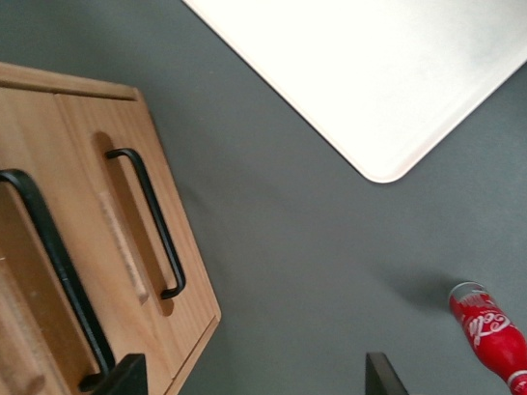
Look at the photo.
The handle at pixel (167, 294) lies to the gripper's left.
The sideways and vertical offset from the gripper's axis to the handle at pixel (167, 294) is 11.2 centimeters to the left and 4.9 centimeters down.
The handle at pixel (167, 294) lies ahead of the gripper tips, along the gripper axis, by 25.3 centimeters.
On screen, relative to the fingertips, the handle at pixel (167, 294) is higher.
